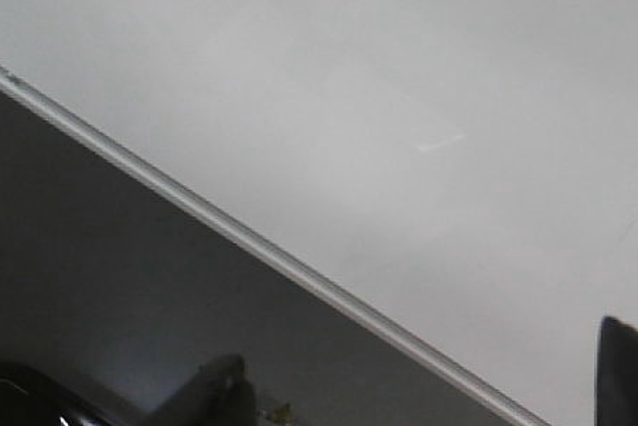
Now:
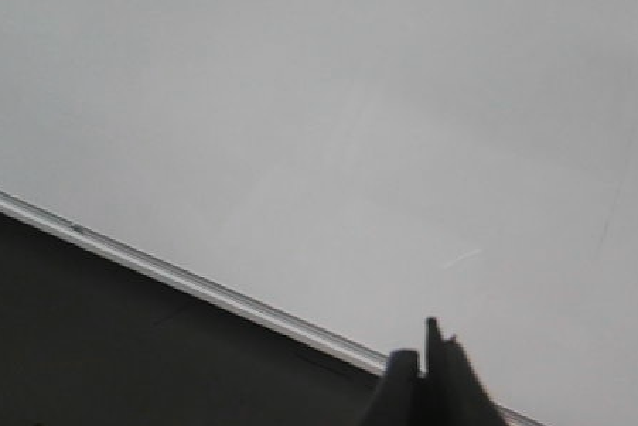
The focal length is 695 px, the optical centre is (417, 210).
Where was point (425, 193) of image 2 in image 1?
[429, 143]
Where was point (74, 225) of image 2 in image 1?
[10, 76]
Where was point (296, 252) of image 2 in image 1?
[268, 170]
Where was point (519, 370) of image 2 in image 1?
[492, 342]
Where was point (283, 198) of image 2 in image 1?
[261, 109]
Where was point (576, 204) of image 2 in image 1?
[602, 197]
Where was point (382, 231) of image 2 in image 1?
[371, 172]
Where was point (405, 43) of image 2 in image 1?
out of view
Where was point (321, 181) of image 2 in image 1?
[310, 101]
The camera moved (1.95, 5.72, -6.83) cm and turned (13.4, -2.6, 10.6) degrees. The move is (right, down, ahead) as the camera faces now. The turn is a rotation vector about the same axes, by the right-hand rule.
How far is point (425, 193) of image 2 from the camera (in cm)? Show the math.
In image 1: (429, 143)
Lens distortion: small
Without the rotation = (429, 143) rotated by (-13.4, 2.6, -10.6) degrees = (463, 301)
Parallax in y = 301 - 193 = 108 px
Pixels from centre = 301 - 210 = 91 px
Depth = (focal length × move down - pixels from centre × move ahead) / parallax = (695 × 5.72 - 91 × (-6.83)) / 108 = (3975.4 - (-621.53)) / 108 = 4596.93 / 108 = 42.6 cm
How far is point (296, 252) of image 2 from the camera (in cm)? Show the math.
In image 1: (268, 170)
Lens distortion: small
Without the rotation = (268, 170) rotated by (-13.4, 2.6, -10.6) degrees = (309, 358)
Parallax in y = 358 - 252 = 106 px
Pixels from centre = 358 - 210 = 148 px
Depth = (focal length × move down - pixels from centre × move ahead) / parallax = (695 × 5.72 - 148 × (-6.83)) / 106 = (3975.4 - (-1010.84)) / 106 = 4986.24 / 106 = 47.0 cm
